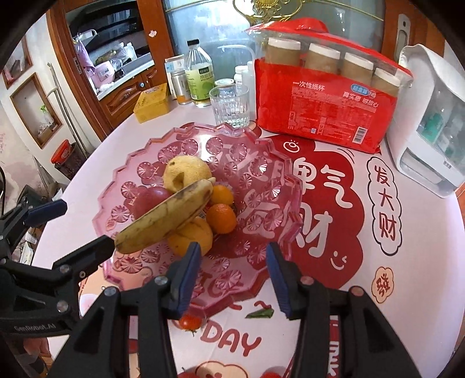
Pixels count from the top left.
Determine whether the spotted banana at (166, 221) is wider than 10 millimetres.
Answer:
yes
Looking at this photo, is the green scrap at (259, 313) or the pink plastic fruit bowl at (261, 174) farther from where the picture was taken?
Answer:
the pink plastic fruit bowl
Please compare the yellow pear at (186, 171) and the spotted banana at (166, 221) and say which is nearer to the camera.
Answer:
the spotted banana
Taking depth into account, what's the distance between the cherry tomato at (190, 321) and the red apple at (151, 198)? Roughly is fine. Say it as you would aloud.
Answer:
one hundred fifty-five millimetres
